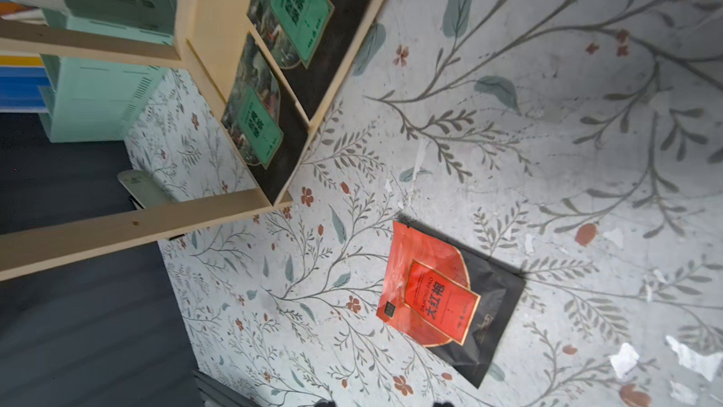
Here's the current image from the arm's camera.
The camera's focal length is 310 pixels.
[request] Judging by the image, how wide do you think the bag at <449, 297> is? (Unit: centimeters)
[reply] 8.8
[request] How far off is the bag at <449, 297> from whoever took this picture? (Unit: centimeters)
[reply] 19.8
